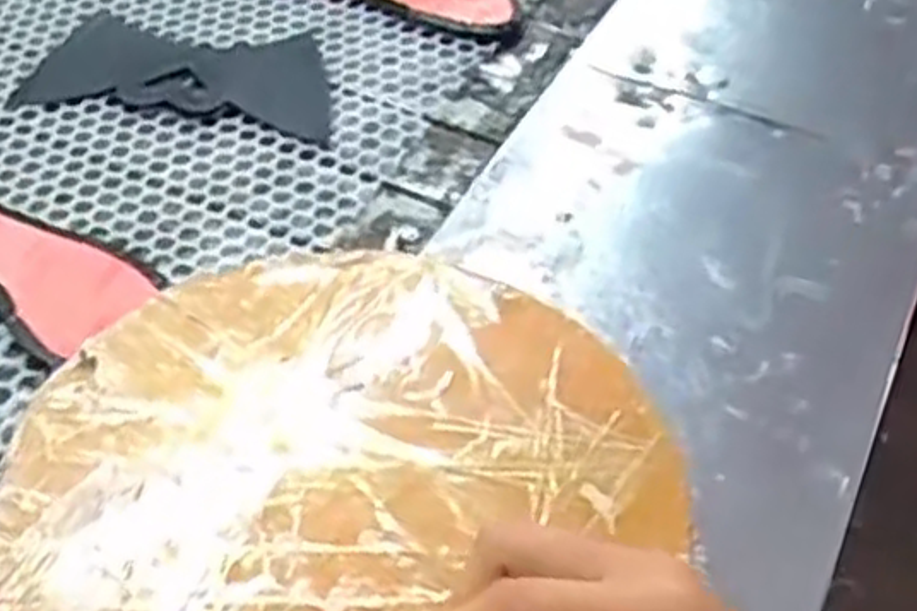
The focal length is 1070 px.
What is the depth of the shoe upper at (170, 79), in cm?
72.2
